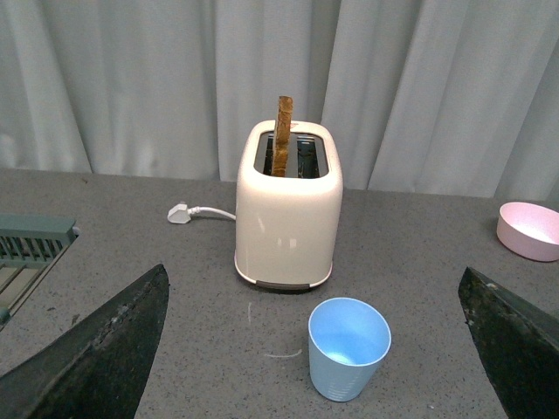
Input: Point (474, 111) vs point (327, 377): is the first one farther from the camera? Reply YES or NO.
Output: YES.
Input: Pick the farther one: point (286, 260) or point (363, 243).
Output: point (363, 243)
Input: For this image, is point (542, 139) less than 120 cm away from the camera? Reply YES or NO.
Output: YES.
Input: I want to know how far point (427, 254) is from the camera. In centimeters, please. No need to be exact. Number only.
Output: 55
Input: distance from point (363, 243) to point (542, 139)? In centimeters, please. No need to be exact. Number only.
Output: 41
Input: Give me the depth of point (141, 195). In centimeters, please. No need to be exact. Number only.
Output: 65
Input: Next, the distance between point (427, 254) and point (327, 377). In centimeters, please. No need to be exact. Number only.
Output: 31
